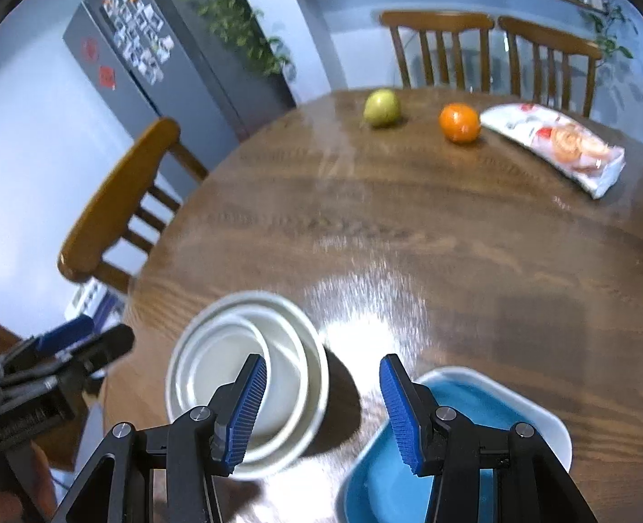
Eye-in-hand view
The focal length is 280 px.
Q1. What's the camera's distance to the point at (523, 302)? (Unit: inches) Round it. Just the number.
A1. 8

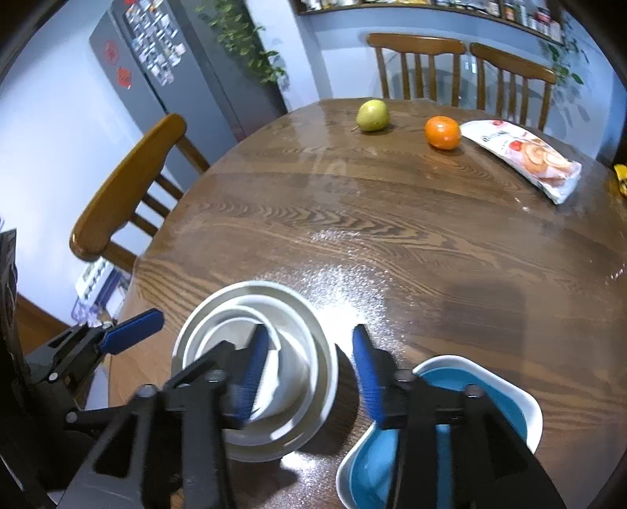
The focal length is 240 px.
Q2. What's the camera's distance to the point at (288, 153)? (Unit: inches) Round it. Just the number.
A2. 16

